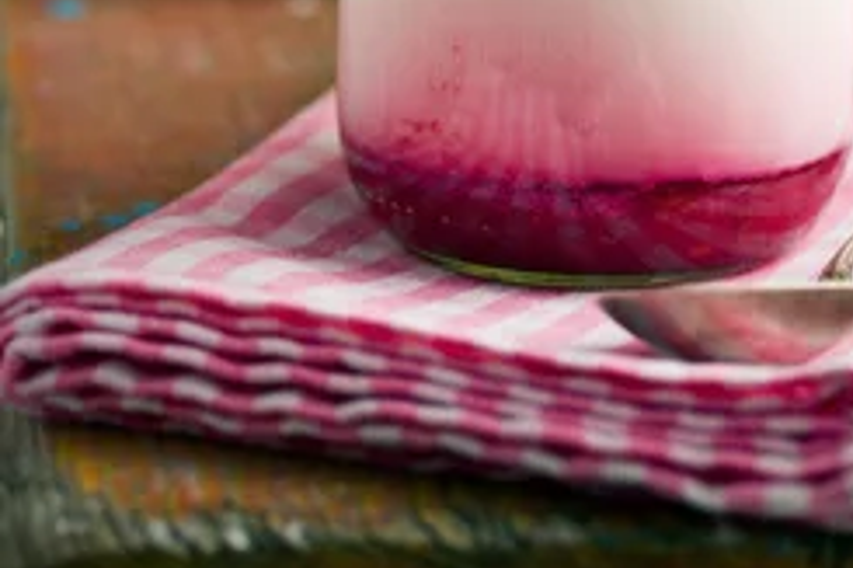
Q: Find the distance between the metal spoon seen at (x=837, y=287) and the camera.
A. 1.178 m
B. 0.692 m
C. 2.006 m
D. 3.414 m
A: B. 0.692 m
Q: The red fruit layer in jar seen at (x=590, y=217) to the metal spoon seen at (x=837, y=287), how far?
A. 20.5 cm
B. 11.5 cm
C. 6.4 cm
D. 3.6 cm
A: D. 3.6 cm
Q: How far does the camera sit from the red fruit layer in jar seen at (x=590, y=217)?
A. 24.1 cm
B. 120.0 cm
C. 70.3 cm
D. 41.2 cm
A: C. 70.3 cm
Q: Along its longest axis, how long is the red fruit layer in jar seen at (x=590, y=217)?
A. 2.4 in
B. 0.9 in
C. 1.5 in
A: A. 2.4 in
